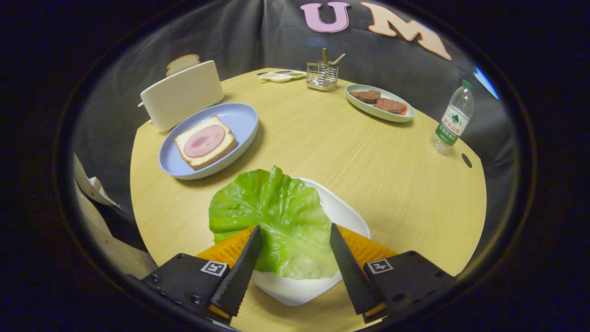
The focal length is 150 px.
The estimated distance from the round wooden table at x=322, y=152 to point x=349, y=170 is 5.4 cm.
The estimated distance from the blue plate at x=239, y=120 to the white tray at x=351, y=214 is 27.8 cm.
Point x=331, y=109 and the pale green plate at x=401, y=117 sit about 17.1 cm from each other.
